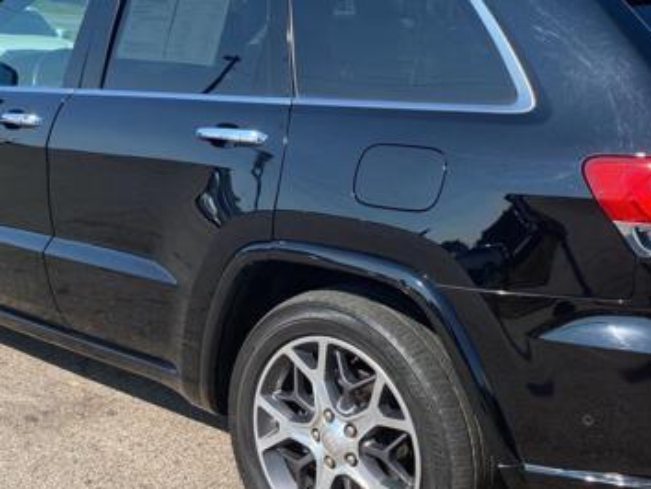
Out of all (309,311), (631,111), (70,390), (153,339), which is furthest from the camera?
(70,390)

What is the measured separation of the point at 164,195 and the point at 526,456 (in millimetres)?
1389

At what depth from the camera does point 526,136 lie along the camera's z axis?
7.60ft

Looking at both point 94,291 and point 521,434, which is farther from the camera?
point 94,291

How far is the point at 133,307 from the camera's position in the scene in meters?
3.25

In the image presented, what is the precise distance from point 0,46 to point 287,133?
1720 mm

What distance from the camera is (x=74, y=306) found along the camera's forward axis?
347cm

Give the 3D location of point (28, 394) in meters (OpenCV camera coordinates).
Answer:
(-1.24, 0.62, 4.02)

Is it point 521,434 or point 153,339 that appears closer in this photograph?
point 521,434

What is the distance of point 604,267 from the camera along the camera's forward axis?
220cm

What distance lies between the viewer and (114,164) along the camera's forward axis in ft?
10.5

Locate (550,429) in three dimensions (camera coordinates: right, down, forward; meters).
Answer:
(0.55, 0.45, 2.33)

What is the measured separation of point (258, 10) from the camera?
9.90 ft

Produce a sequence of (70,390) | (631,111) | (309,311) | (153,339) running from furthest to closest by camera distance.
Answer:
(70,390)
(153,339)
(309,311)
(631,111)

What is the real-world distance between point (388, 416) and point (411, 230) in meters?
0.54

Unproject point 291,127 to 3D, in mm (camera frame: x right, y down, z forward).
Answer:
(-99, -339, 2752)

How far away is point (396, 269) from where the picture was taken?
247 cm

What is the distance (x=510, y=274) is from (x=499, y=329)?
0.14 meters

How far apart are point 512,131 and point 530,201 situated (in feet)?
0.63

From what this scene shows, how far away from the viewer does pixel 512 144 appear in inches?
91.6

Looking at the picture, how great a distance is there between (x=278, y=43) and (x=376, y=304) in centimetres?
89

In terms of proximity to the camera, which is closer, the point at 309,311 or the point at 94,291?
the point at 309,311

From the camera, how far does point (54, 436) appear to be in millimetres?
3629
